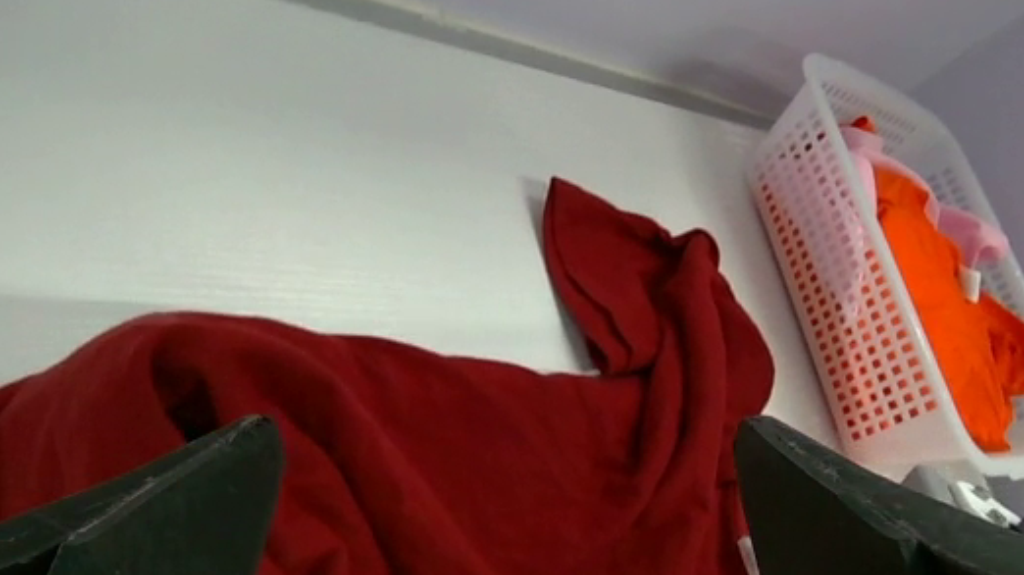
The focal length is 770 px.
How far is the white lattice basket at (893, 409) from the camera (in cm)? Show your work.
Actual size ~ 31.9 cm
Edge pixels: (802, 88), (987, 474)
Size in pixels = sqrt((987 - 802)**2 + (474 - 88)**2) = 428 px
Distance from the camera = focal length * actual size / size in pixels = 770 * 31.9 / 428 = 57.4 cm
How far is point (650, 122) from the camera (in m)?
0.616
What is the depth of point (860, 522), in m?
0.094
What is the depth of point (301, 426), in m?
0.251
